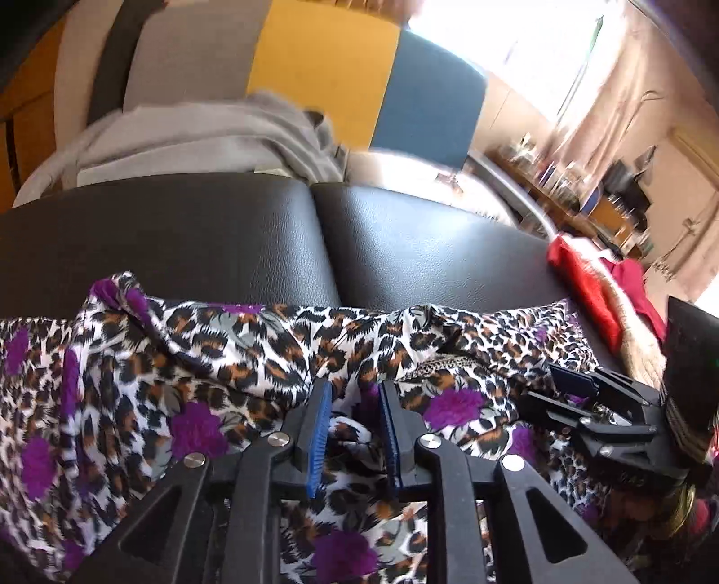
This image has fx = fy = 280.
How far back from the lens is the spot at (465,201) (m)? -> Roughly 0.640 m
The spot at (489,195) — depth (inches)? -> Roughly 28.6 in
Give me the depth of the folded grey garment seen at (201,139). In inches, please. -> Roughly 14.3 in
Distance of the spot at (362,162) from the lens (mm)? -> Roughly 630 mm
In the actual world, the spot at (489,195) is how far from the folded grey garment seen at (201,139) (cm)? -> Roughly 77.9 cm
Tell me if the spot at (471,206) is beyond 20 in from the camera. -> Yes
